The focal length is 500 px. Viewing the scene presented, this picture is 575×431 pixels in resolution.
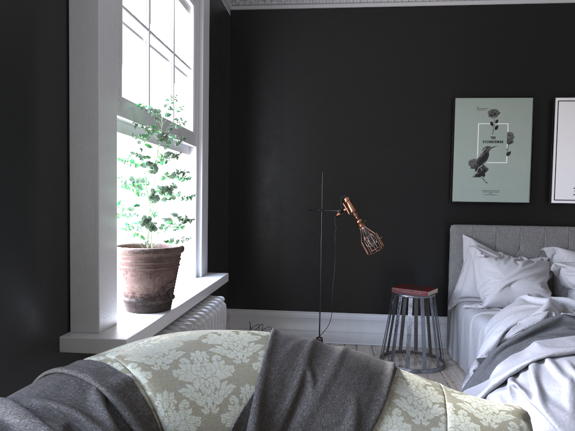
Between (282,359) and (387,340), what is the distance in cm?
418

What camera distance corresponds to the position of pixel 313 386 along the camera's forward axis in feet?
4.14

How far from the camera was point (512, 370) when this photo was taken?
287 centimetres

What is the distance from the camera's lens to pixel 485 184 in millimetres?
5062

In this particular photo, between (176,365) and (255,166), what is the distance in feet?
14.0

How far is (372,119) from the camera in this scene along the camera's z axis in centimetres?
519

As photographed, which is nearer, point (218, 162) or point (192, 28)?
point (192, 28)

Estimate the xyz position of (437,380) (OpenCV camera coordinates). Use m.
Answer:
(1.28, 1.32, 4.25)

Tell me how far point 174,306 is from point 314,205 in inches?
109

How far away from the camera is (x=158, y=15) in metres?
2.96

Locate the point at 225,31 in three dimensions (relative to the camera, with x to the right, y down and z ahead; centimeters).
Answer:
(-63, -198, 507)

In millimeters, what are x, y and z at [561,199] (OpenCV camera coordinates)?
(2753, -261, 4997)

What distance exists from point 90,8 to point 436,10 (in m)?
4.00

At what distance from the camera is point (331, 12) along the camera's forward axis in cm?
518

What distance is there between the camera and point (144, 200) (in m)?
3.87

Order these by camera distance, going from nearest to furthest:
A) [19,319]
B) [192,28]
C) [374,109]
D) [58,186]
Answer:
[19,319], [58,186], [192,28], [374,109]

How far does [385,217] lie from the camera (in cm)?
522

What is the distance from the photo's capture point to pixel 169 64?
10.4ft

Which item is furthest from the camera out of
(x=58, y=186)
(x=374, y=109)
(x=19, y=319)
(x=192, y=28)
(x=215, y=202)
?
(x=374, y=109)

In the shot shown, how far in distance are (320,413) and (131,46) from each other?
7.00 feet

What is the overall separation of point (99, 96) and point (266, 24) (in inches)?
139

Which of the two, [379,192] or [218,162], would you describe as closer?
[218,162]

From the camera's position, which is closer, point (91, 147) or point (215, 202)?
point (91, 147)
